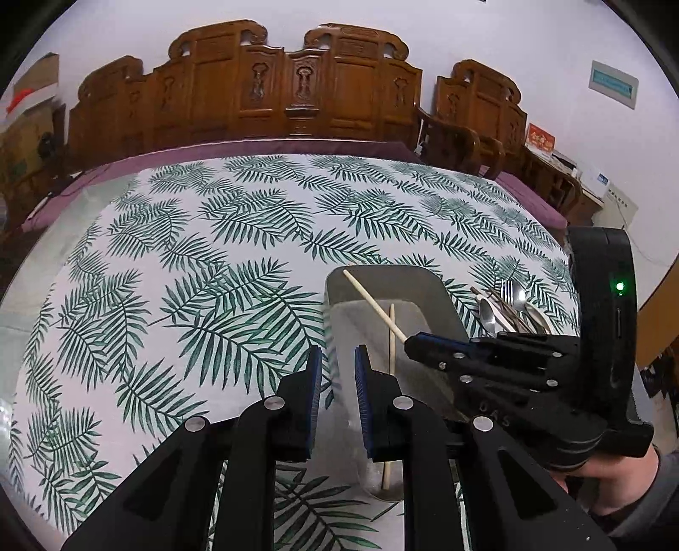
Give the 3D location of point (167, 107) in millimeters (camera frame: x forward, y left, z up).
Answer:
(862, 865, 915)

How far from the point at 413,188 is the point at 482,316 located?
36.2 centimetres

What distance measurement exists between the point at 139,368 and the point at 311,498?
20.5 cm

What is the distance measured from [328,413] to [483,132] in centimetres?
166.0

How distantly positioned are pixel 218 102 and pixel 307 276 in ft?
3.946

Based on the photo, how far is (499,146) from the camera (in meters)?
0.728

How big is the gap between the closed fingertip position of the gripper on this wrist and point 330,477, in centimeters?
12.2

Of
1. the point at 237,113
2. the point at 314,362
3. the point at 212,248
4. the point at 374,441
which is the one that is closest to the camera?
the point at 374,441

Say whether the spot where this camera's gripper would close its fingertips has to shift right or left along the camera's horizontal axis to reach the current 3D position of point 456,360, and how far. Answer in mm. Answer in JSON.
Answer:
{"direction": "right", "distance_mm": 73}

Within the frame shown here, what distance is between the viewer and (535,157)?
1.129 metres

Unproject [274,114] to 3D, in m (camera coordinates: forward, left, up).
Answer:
(1.019, 0.307, 0.833)

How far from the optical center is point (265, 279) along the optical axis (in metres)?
0.304

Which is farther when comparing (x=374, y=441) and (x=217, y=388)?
(x=217, y=388)

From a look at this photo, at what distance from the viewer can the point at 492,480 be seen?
0.129 feet

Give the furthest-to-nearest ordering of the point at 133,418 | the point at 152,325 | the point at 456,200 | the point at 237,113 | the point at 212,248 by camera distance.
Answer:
the point at 237,113 → the point at 456,200 → the point at 212,248 → the point at 152,325 → the point at 133,418

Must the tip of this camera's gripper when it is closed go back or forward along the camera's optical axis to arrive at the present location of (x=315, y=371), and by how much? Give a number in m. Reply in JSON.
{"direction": "back", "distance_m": 0.036}

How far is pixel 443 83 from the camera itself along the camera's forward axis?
1.013 meters

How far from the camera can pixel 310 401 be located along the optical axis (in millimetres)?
77

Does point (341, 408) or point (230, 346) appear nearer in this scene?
point (341, 408)

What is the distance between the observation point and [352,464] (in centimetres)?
17.7

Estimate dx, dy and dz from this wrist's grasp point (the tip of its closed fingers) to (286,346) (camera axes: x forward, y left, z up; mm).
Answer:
(117, 51, -22)

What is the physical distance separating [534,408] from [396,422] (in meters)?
0.070

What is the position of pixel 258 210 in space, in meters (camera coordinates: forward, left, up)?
(0.405, 0.133, 0.128)

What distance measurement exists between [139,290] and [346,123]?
120.1 cm

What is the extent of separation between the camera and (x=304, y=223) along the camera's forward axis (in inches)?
15.39

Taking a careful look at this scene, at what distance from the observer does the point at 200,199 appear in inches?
16.35

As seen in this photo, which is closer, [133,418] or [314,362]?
[314,362]
